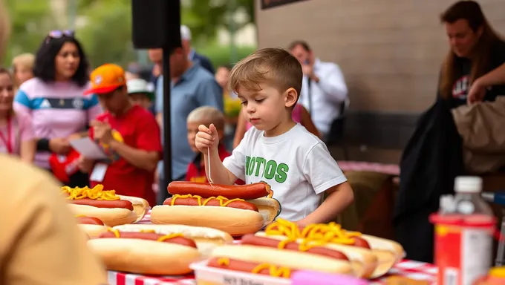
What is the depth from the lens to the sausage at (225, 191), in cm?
256.4
